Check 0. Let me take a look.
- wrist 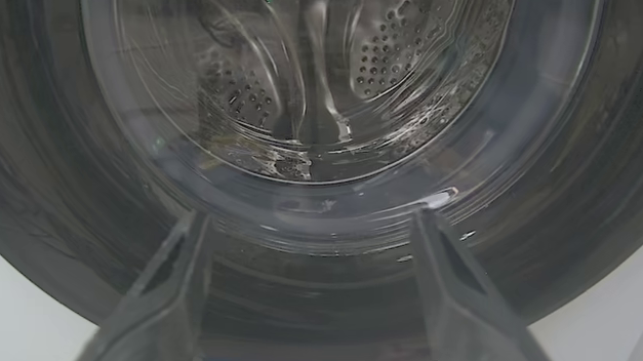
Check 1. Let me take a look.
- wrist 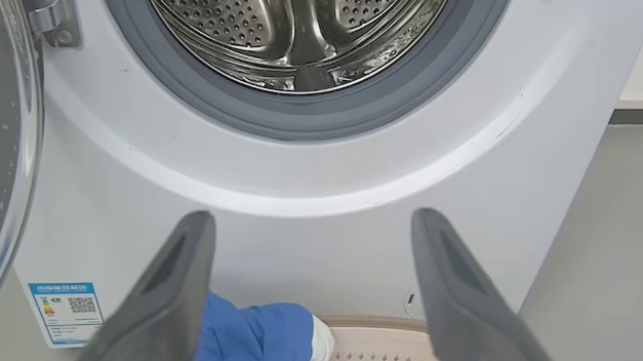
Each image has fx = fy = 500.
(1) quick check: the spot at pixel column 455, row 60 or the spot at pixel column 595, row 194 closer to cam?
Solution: spot at pixel column 455, row 60
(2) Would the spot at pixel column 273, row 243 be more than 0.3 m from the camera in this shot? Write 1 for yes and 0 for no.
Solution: 1
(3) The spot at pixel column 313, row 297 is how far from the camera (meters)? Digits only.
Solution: 0.60
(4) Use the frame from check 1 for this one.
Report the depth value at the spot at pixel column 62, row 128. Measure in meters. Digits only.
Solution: 0.44
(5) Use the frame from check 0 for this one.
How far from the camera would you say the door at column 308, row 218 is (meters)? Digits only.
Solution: 0.38
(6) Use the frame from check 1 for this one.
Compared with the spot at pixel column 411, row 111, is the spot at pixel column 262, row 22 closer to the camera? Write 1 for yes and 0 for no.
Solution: 0
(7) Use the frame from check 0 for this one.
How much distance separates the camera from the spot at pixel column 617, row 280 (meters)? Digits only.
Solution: 0.43
